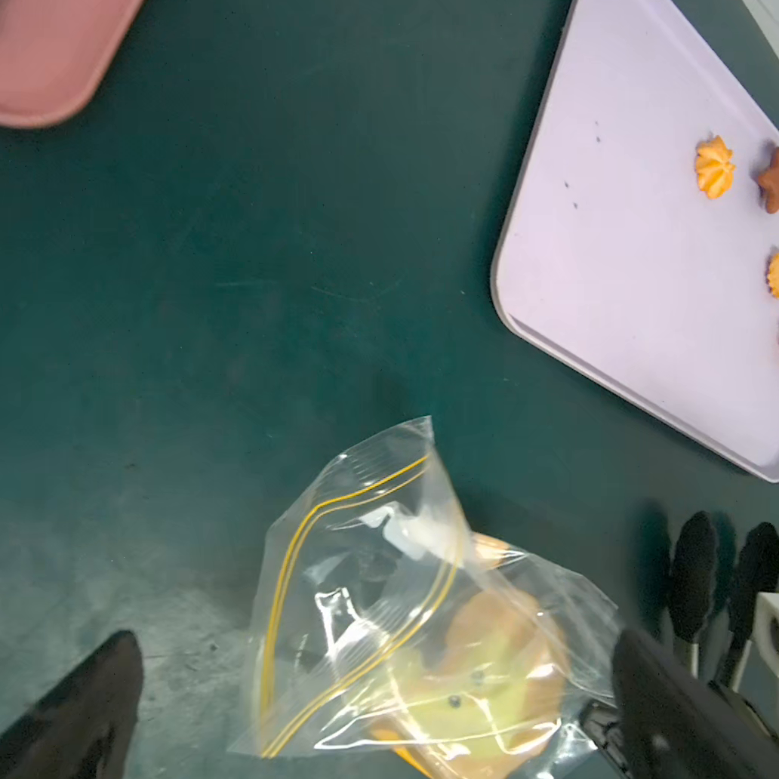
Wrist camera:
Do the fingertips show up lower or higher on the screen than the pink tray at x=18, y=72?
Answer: In the image, the fingertips appear lower than the pink tray at x=18, y=72.
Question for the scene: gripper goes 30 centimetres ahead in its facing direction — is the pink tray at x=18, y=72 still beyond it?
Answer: no
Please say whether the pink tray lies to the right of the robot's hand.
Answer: no
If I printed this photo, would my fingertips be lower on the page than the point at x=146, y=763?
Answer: No.
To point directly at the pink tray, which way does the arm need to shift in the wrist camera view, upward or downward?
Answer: Move up in the image.
